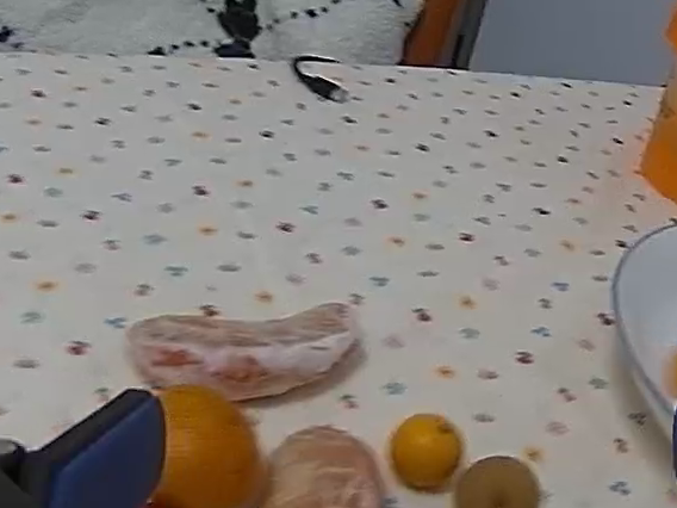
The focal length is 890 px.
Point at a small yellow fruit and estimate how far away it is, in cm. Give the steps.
Position in the image: (422, 446)
Edge pixels: (398, 477), (451, 423)
Size in pixels = sqrt((451 - 398)^2 + (477 - 423)^2) = 76 px
Real size ≈ 2.5 cm
Depth = focal length * real size / size in pixels = 890 * 2.5 / 76 = 29.3 cm
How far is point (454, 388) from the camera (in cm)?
33.5
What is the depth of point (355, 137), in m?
0.49
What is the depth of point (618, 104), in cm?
62.5
